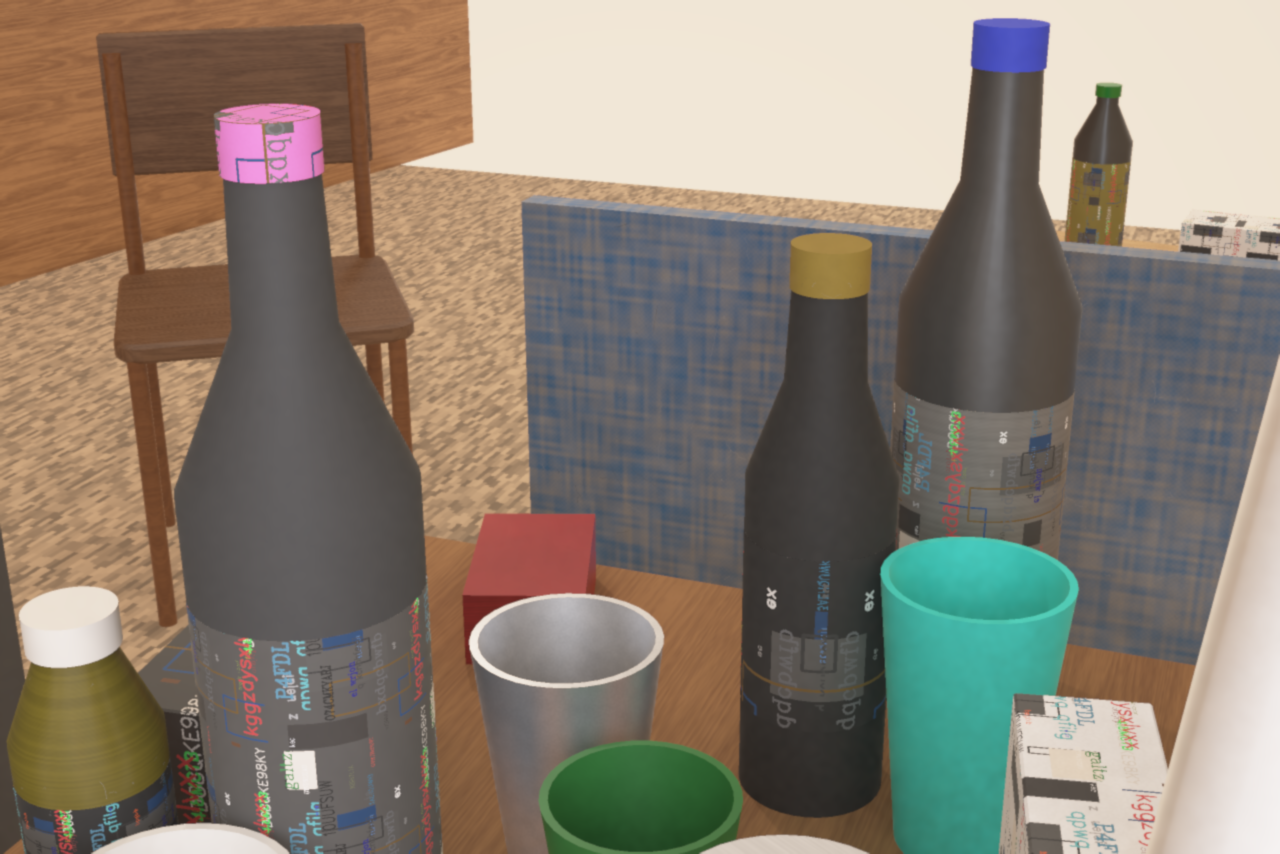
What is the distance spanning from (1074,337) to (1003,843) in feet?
0.871

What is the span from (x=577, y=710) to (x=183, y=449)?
9.070 ft

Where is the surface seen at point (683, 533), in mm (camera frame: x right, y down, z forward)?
(29, 71, 1080)

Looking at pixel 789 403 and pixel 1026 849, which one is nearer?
pixel 1026 849

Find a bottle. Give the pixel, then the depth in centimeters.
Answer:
[303,537], 47.7 centimeters

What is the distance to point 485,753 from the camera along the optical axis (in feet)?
2.307

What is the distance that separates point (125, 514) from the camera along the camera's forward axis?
2915 millimetres

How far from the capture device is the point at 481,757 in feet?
2.298

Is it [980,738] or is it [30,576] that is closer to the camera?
[980,738]

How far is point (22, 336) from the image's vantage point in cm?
387.2

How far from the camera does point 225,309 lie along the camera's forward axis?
8.248 feet

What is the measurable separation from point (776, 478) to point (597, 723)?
4.48 inches

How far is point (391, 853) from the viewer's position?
52.8cm

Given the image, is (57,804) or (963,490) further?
(963,490)

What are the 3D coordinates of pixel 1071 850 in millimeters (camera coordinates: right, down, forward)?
(105, 103, 394)

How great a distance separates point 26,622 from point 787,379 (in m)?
0.281

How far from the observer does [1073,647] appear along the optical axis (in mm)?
788

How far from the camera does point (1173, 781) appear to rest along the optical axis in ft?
0.901
